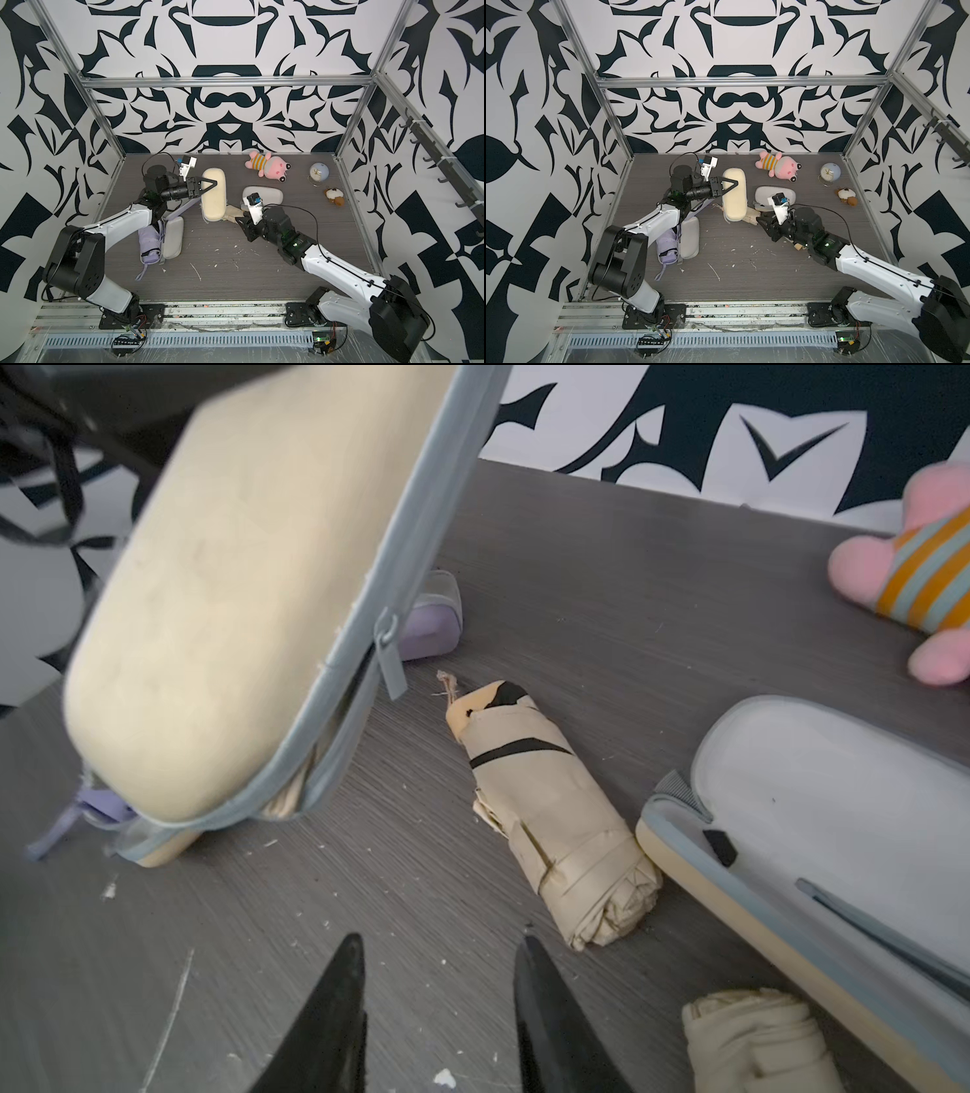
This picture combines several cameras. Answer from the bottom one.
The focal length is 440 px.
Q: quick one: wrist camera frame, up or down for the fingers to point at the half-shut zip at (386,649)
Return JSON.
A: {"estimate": "up"}
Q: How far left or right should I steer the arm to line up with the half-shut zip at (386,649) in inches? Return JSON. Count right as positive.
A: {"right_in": -0.7}
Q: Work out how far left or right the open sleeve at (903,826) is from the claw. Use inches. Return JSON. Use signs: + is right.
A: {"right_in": 9.7}
